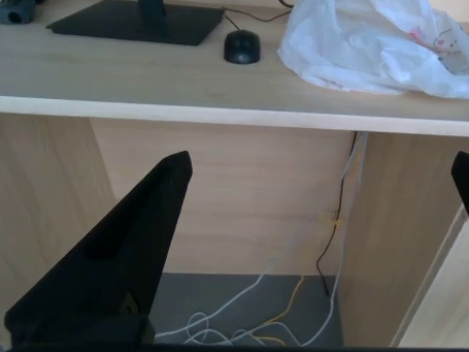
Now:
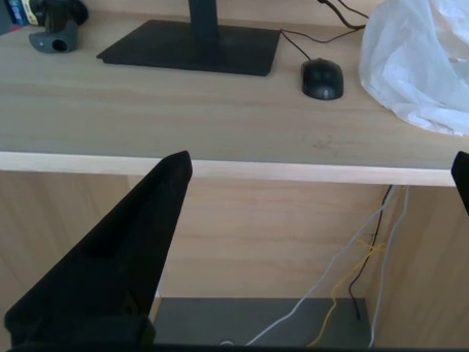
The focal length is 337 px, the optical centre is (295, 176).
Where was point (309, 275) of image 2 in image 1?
[278, 251]
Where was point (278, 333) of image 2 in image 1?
[248, 305]
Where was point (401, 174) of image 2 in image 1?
[278, 117]
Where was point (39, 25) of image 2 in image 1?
[2, 1]
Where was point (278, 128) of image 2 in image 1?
[187, 83]
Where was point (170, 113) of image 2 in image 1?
[97, 70]
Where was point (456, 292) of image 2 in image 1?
[392, 255]
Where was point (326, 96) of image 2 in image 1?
[241, 60]
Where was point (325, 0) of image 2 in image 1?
out of view
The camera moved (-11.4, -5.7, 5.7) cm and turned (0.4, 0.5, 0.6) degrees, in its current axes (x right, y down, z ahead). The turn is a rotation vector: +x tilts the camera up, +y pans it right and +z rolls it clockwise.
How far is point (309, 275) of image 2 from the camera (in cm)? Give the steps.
In image 1: (278, 251)
Lens distortion: small
Corrected for the turn = (278, 251) rotated by (-0.4, -0.5, -0.6) degrees = (276, 254)
Parallax in x = 276 - 309 = -33 px
Pixels from centre = 276 - 295 = -19 px
Depth = (focal length × move right - pixels from centre × move ahead) / parallax = (337 × (-11.4) - (-19) × 5.7) / (-33) = (-3841.8 - (-108.3)) / (-33) = -3733.5 / (-33) = 113.1 cm
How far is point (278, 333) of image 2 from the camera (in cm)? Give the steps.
In image 1: (248, 305)
Lens distortion: small
Corrected for the turn = (248, 305) rotated by (-0.4, -0.5, -0.6) degrees = (246, 308)
Parallax in x = 246 - 278 = -32 px
Pixels from centre = 246 - 295 = -49 px
Depth = (focal length × move right - pixels from centre × move ahead) / parallax = (337 × (-11.4) - (-49) × 5.7) / (-32) = (-3841.8 - (-279.3)) / (-32) = -3562.5 / (-32) = 111.3 cm
